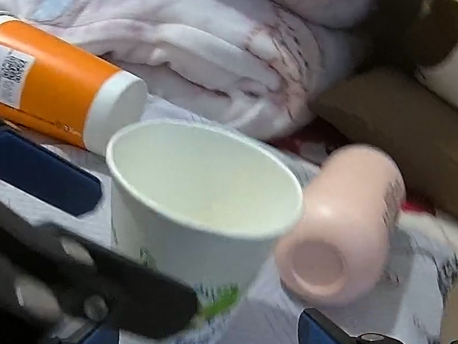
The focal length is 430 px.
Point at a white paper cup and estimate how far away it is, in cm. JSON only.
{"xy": [204, 203], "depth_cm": 16.4}
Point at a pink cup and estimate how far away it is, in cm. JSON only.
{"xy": [330, 260], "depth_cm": 20.1}
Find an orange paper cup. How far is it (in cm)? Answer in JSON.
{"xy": [36, 80], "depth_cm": 25.6}
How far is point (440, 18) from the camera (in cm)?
33.3
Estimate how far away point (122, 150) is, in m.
0.152
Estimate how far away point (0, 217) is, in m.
0.068
